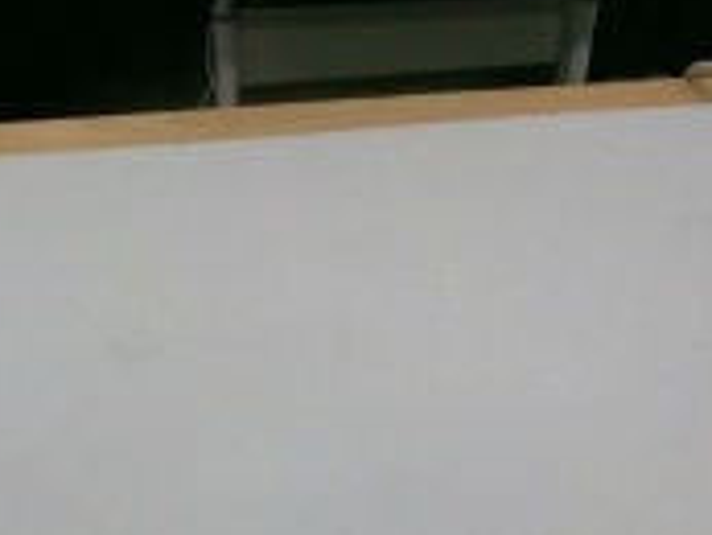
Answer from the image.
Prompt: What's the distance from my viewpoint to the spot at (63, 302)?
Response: Roughly 305 mm.

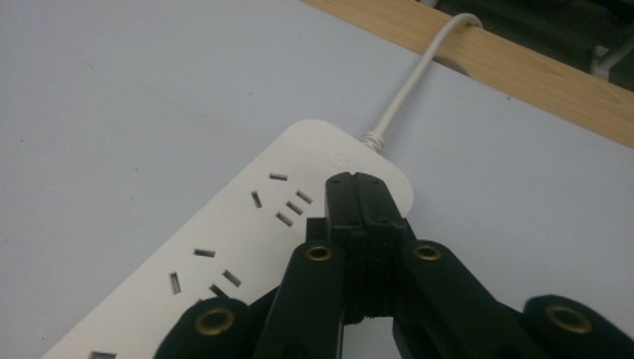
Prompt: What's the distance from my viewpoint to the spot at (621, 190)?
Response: Roughly 199 mm.

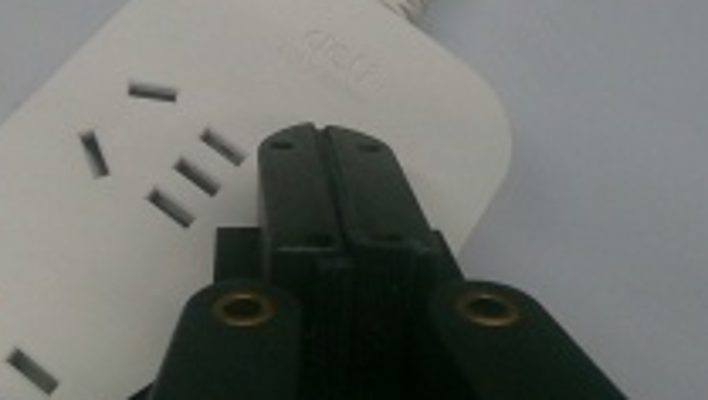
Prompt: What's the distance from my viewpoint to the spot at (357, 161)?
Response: Roughly 93 mm.

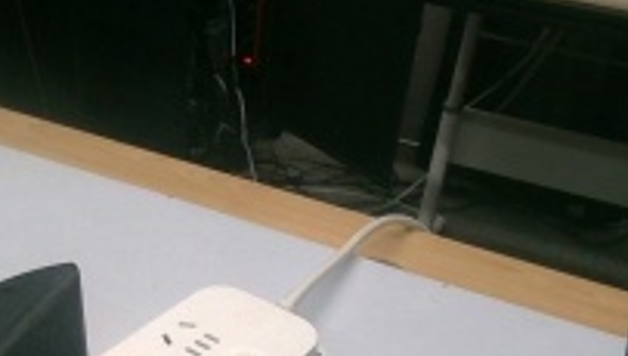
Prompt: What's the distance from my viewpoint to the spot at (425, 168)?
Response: Roughly 2155 mm.

